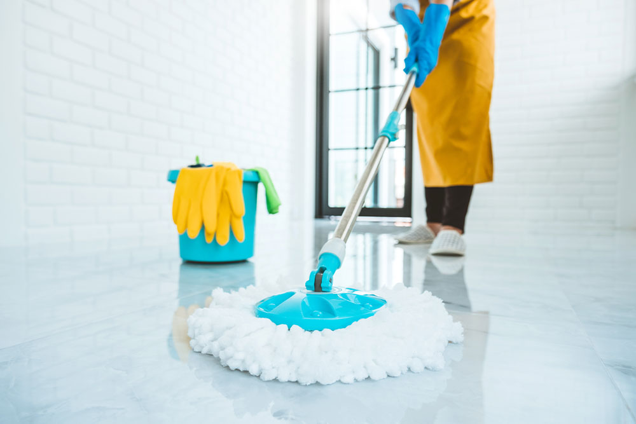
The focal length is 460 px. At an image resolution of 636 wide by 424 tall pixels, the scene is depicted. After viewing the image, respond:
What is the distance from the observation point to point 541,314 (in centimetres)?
80

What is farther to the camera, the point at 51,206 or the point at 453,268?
the point at 51,206

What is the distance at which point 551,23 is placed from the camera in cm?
322

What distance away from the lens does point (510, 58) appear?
10.8ft

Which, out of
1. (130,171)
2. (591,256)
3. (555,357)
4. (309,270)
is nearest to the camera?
(555,357)

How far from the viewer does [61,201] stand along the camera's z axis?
6.11ft

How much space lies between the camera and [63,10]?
1.87m

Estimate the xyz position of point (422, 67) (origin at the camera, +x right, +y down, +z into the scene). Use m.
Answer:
(0.28, -0.38, 1.21)

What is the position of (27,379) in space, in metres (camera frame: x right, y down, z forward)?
(-0.32, 0.18, 0.50)

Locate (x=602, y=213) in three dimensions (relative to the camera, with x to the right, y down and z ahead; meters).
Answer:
(1.98, 0.01, 3.18)

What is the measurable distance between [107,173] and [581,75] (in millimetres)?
3099

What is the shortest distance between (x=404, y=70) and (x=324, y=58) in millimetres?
3228

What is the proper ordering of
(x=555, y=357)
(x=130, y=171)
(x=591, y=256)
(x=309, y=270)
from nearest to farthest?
1. (x=555, y=357)
2. (x=309, y=270)
3. (x=591, y=256)
4. (x=130, y=171)

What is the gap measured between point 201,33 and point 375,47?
200 cm

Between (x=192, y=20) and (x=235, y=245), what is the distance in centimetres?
180

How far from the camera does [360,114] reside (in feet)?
13.8

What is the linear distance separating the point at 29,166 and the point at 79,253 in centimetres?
47

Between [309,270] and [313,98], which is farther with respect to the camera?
[313,98]

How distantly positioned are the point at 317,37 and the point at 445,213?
2935 millimetres

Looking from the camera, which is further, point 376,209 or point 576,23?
point 376,209

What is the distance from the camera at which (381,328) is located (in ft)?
1.90

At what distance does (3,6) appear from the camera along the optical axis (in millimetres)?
1650

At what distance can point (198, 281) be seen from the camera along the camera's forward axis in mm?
1098
